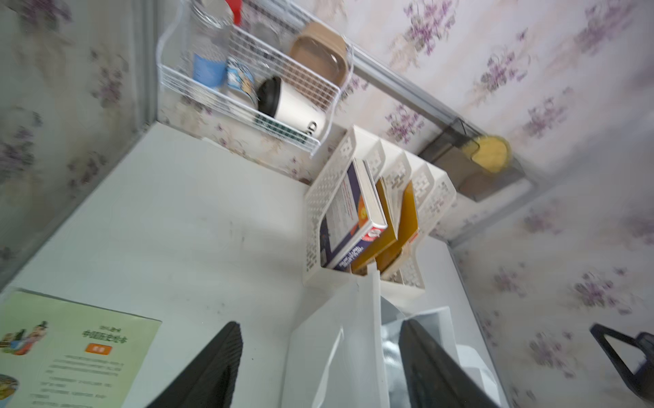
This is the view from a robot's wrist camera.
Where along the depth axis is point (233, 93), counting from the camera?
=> 40.9 cm
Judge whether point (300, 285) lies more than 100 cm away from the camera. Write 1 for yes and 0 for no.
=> 0
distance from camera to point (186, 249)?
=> 46.4 cm
